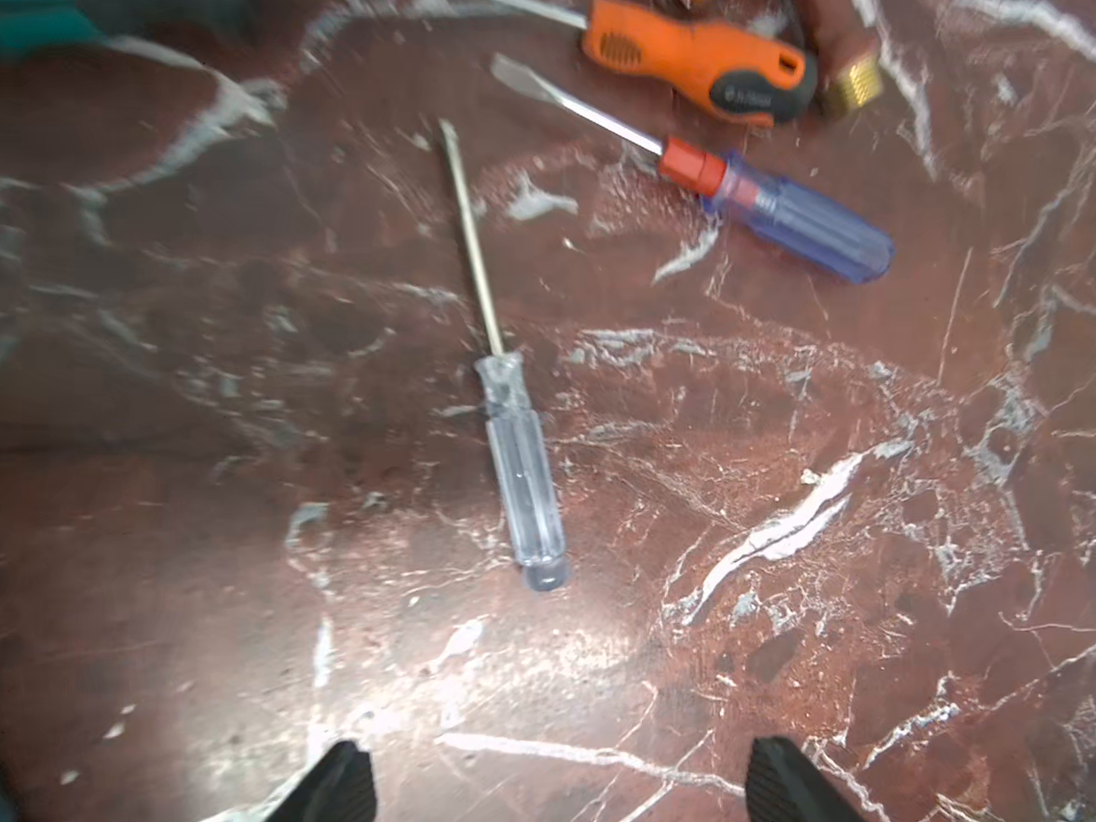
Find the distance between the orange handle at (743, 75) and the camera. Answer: 0.193 m.
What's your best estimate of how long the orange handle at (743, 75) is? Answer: 0.082 m.
